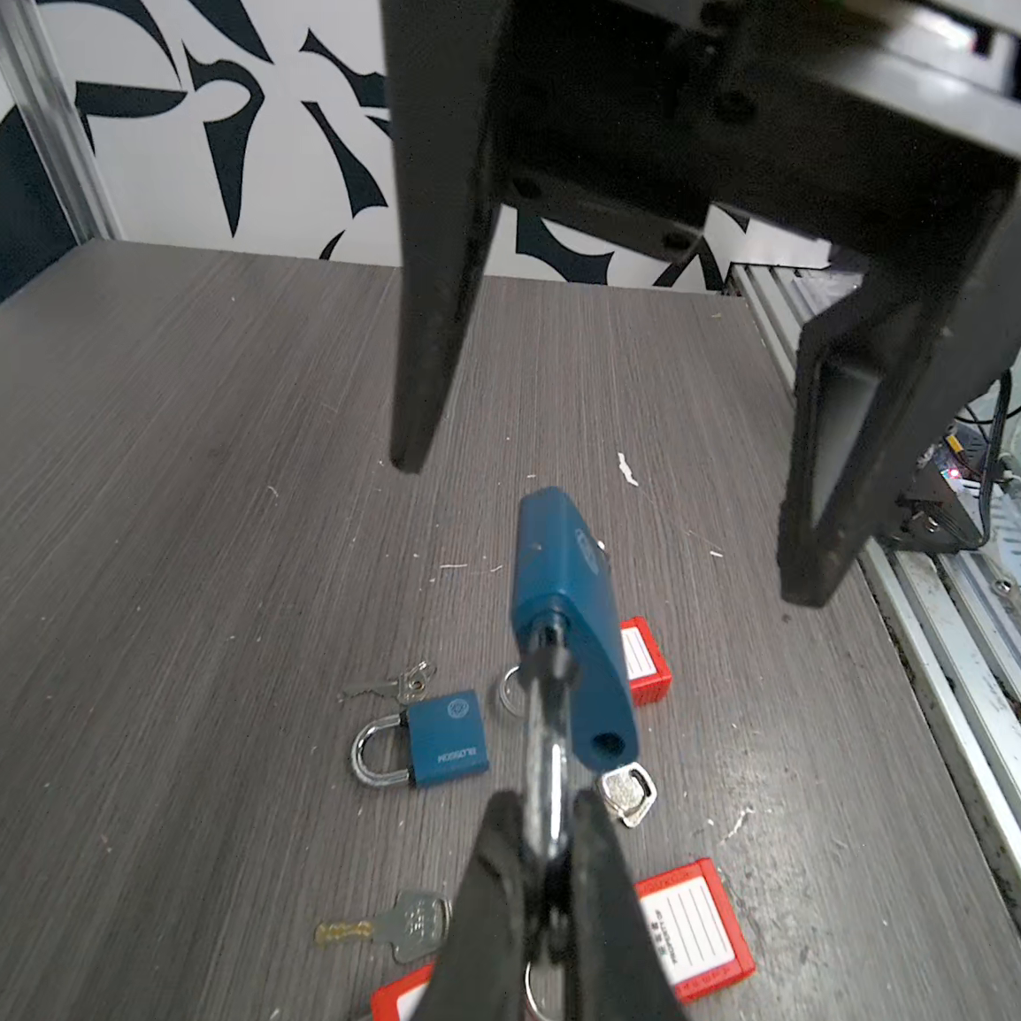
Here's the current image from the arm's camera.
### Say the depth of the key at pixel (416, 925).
The depth is 241 millimetres.

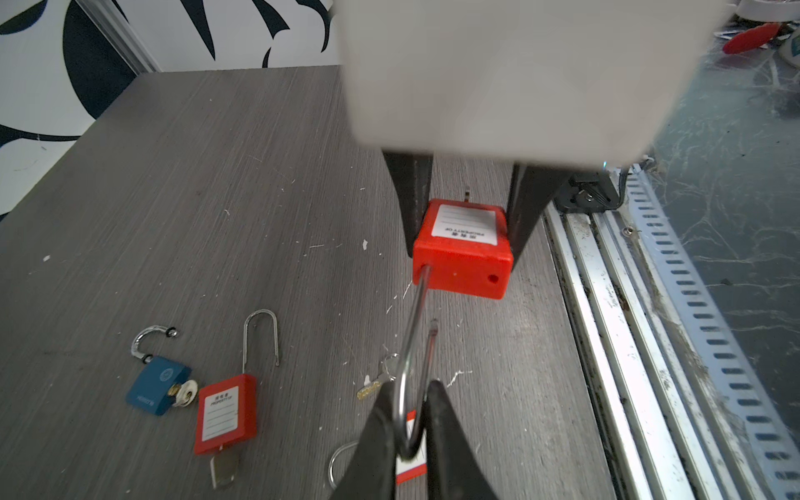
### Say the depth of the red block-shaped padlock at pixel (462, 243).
The depth is 111 millimetres.

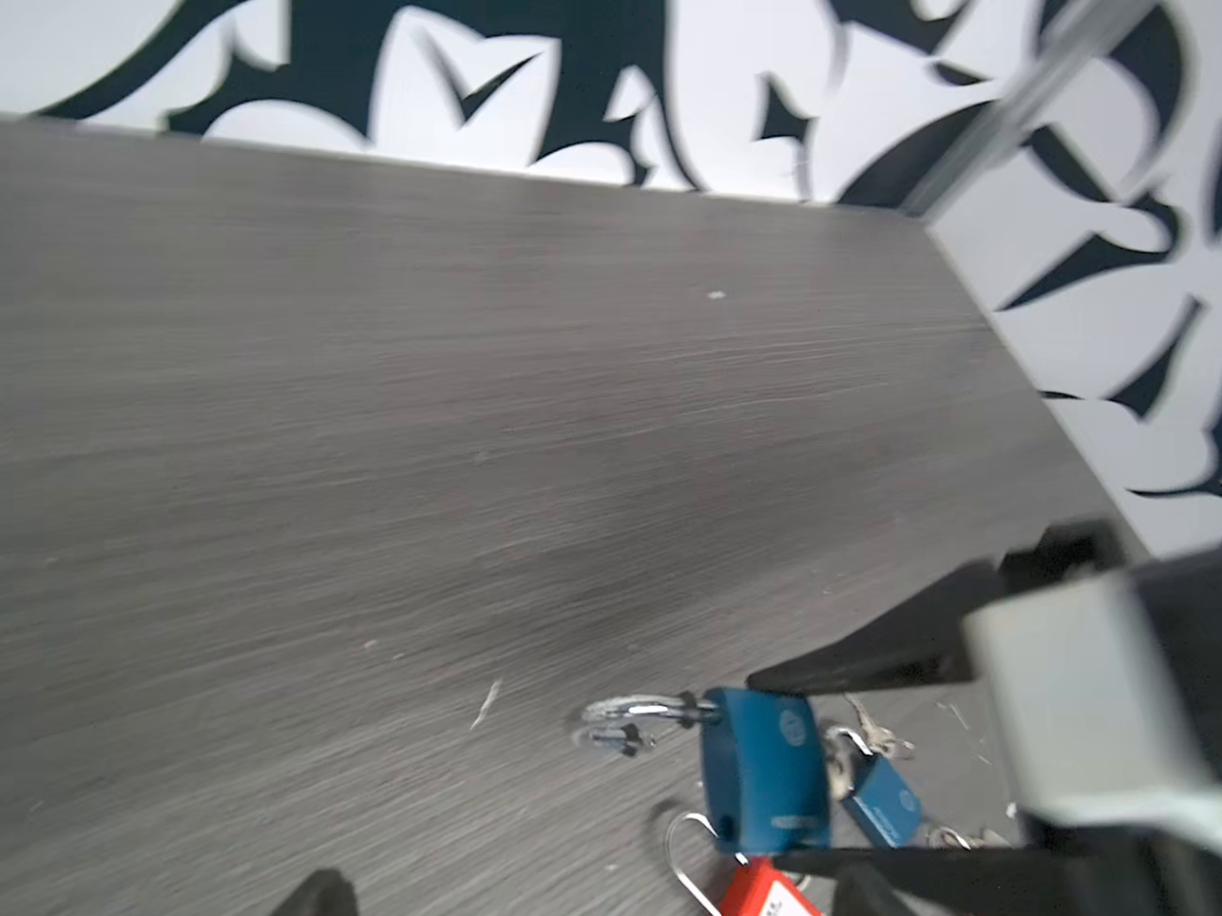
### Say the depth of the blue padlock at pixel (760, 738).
The depth is 193 millimetres.

